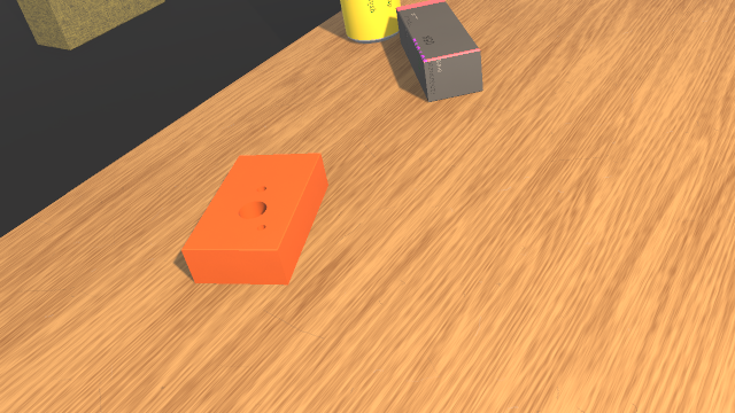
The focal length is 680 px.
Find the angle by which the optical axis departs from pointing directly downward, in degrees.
54
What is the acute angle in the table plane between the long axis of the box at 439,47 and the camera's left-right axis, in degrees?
82
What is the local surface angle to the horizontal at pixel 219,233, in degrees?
0
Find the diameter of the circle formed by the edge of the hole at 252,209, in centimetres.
1.6
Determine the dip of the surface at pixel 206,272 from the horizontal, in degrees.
90
